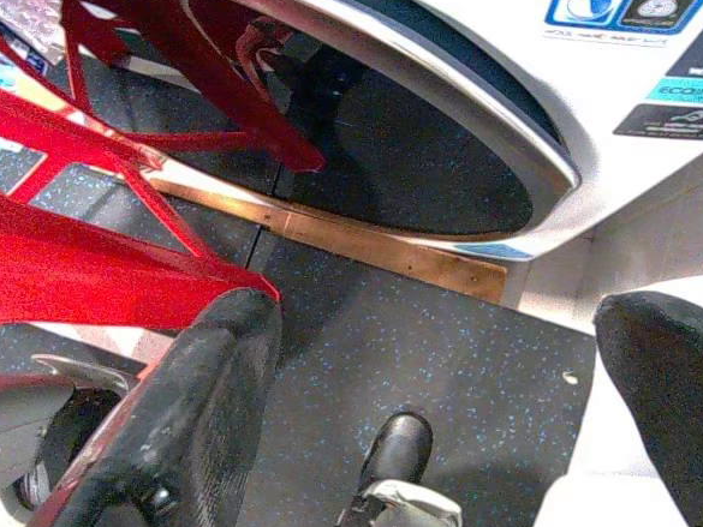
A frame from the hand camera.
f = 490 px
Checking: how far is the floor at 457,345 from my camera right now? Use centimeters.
63.0 centimeters.

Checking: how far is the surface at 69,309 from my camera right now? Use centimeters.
38.3 centimeters.

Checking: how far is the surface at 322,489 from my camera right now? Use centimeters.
63.3 centimeters.

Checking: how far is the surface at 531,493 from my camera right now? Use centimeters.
59.2 centimeters.

